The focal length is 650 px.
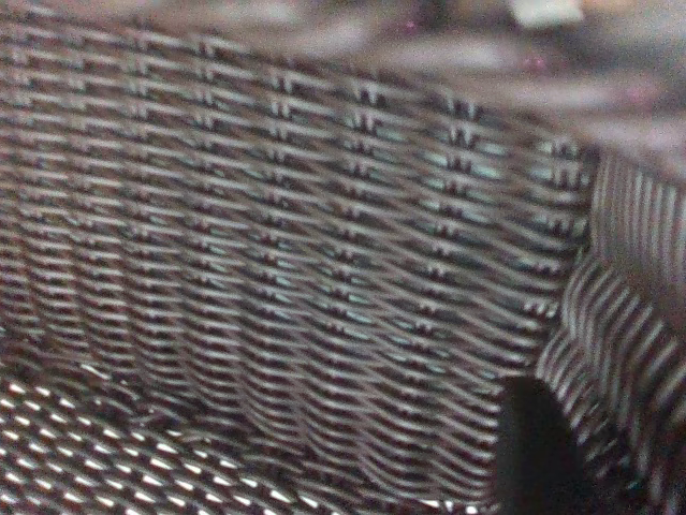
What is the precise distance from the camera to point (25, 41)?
8.54 inches

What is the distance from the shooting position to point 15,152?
0.239 m

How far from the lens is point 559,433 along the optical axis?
4.07 inches

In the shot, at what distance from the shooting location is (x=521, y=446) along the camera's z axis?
3.98 inches

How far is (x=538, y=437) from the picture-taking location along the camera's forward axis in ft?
0.335

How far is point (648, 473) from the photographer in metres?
0.121
